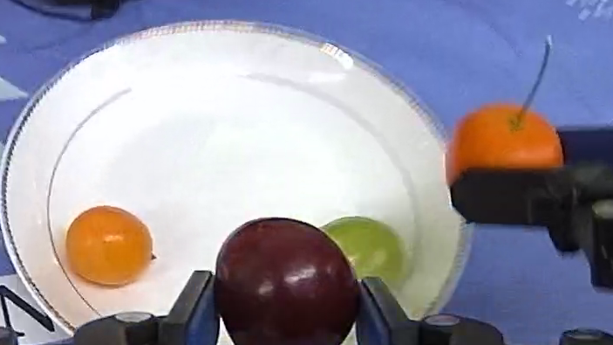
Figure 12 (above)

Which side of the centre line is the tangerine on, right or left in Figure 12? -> Right
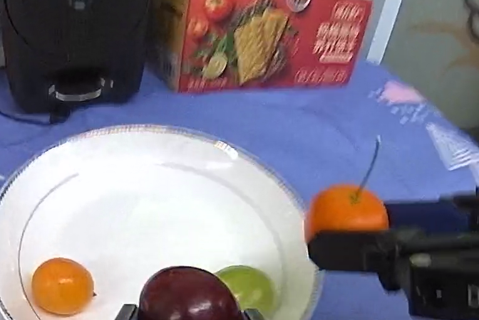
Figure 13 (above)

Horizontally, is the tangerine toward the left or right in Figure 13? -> Right
